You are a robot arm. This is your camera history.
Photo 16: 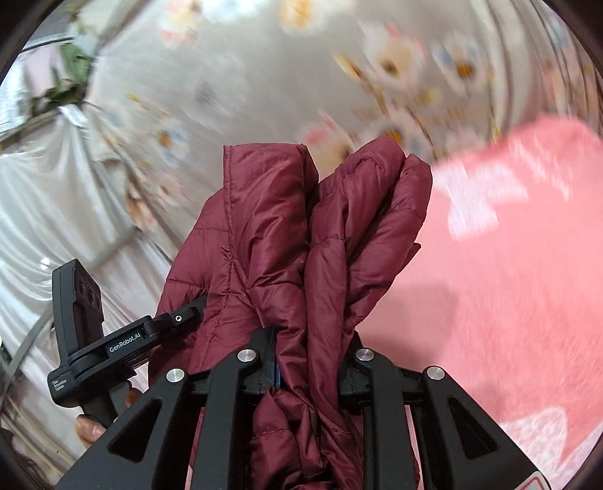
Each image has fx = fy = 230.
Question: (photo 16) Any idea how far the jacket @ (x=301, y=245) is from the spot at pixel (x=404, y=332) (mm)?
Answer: 284 mm

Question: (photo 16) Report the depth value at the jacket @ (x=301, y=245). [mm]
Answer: 105 mm

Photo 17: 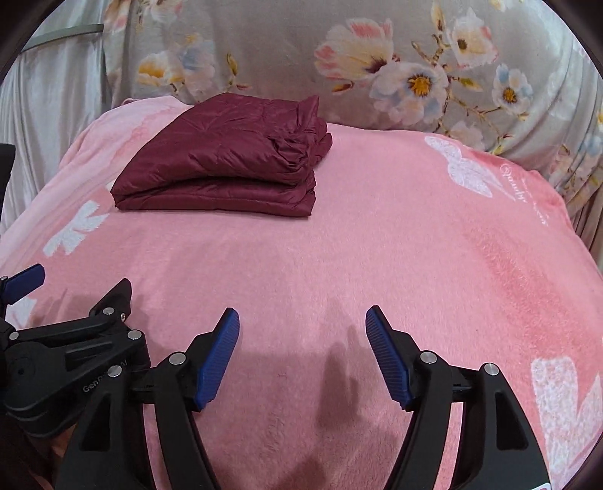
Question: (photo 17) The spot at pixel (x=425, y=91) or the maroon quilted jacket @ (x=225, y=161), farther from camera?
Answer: The spot at pixel (x=425, y=91)

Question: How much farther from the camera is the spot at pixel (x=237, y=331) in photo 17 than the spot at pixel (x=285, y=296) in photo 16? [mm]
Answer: 26 mm

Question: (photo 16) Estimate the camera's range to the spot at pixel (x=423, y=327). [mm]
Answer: 298 mm

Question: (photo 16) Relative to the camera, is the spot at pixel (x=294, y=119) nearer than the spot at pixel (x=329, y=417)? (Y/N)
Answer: N

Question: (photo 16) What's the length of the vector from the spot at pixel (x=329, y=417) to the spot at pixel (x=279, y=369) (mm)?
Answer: 26 mm

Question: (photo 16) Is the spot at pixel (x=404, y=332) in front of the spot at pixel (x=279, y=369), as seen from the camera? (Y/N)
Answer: N

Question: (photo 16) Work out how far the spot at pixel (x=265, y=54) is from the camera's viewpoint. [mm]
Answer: 385 mm

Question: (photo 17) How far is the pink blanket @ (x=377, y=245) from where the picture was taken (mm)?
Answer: 209 mm

